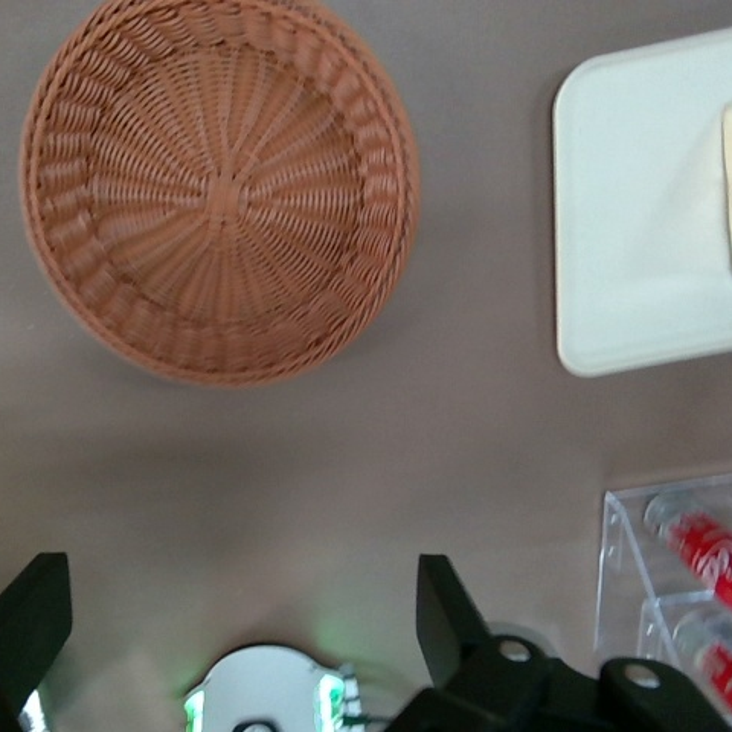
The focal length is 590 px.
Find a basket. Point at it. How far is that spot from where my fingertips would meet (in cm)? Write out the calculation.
Where the fingertips would meet: pixel (248, 563), depth ≈ 16.3 cm
Basket: pixel (221, 174), depth ≈ 46.7 cm
Ahead = object depth - fingertip depth = 46.7 - 16.3 = 30.4 cm
Right of the fingertips ≈ -4.4 cm
Down from the fingertips ≈ -21.0 cm
Total distance = sqrt(ahead^2 + right^2 + down^2) = sqrt(30.4^2 + (-4.4)^2 + (-21.0)^2) = 37.2 cm
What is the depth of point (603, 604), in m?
0.673
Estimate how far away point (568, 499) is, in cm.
61.4
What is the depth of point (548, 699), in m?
0.097
